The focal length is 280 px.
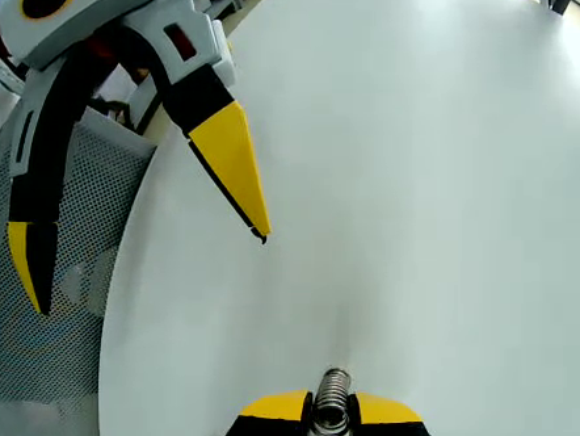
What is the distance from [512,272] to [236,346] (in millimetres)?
190

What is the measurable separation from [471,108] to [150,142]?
28.5 centimetres

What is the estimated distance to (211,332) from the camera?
0.558 feet

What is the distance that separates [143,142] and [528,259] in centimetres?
32.9

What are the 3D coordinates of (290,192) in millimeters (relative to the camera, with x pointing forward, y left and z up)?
(188, 0, 17)

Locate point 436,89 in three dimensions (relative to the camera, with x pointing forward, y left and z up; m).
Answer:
(0.193, -0.117, 0.113)

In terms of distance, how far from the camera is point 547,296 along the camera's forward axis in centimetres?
12.5

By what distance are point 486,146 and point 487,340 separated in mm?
142

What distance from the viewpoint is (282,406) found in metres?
0.077

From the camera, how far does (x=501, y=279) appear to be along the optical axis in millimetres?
138

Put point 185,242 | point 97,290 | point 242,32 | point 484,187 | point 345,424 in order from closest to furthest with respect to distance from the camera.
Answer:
point 345,424 → point 484,187 → point 185,242 → point 97,290 → point 242,32

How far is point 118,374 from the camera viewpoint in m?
0.177

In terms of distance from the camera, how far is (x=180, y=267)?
7.50 inches

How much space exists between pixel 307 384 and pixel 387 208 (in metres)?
0.122

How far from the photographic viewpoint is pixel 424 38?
21.7 cm

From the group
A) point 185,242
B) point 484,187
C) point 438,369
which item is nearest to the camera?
point 438,369

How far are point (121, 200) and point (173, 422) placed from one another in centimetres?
19.7

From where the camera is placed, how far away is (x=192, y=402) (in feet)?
0.516

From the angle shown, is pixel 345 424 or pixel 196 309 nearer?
pixel 345 424

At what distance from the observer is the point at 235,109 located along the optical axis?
0.296ft

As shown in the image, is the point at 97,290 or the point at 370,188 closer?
the point at 370,188

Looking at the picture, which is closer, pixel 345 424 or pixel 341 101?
pixel 345 424

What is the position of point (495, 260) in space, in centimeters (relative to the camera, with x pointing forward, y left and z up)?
(14.3, -13.2, -2.3)
